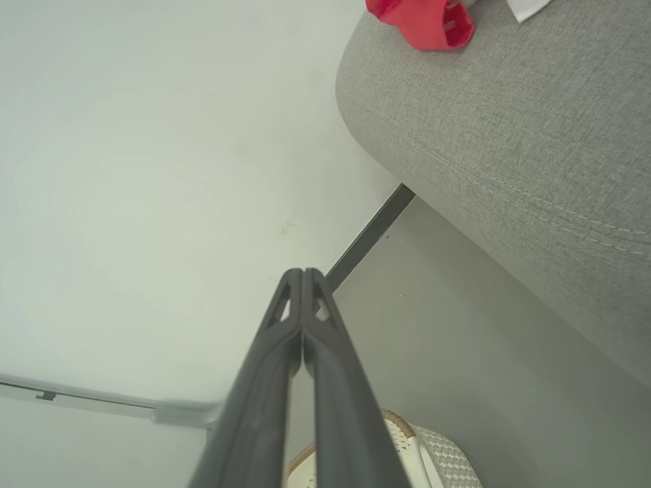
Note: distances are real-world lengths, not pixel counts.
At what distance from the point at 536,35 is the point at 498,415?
45.9 centimetres

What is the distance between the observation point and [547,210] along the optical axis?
189mm

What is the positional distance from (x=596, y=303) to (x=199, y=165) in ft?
1.931

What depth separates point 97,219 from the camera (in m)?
0.600

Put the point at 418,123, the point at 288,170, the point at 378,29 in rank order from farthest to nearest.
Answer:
the point at 288,170
the point at 378,29
the point at 418,123

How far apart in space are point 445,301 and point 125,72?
63.5 centimetres

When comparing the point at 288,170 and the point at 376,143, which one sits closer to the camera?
the point at 376,143

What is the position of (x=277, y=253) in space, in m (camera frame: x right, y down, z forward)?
(-0.108, 0.022, 0.744)

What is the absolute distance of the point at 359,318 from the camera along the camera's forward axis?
0.745m

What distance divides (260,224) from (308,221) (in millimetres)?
104

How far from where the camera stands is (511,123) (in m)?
0.208

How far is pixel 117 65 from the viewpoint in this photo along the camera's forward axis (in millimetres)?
489

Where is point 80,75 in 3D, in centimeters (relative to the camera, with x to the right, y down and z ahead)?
(-36.1, -24.9, 48.3)

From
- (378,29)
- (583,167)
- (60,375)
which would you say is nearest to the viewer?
(583,167)

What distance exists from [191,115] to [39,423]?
2.594 ft

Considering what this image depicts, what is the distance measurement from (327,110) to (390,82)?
0.937 ft

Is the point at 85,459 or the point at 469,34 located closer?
the point at 469,34

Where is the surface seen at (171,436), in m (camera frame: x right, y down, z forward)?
(-0.427, 0.535, 0.859)

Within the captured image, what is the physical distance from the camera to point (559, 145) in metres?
0.181

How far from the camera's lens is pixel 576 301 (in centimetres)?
20.0

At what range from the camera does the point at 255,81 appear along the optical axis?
551 millimetres

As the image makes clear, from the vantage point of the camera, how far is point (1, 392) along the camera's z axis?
699 millimetres
